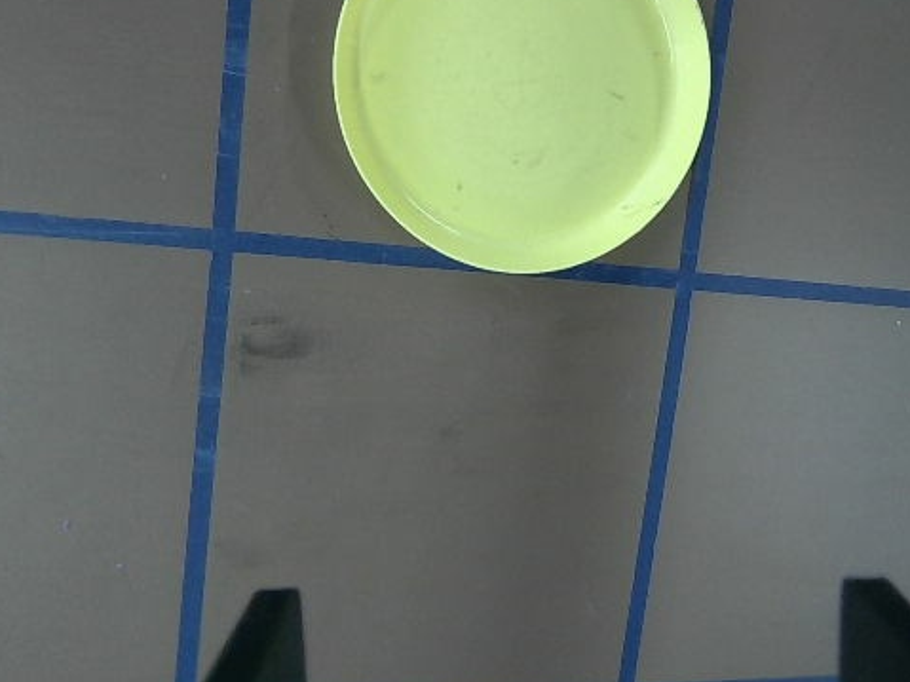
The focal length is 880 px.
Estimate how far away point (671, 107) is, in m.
0.445
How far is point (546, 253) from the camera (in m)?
0.439
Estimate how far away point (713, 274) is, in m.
0.474
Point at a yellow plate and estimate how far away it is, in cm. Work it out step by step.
Location: (521, 48)
Opposite edges: (333, 72), (709, 72)
Apparent span = 709 - 333 = 376 px
Real span ≈ 18.6 cm
Distance = focal length × real span / apparent span = 880 × 18.6 / 376 = 43.5 cm
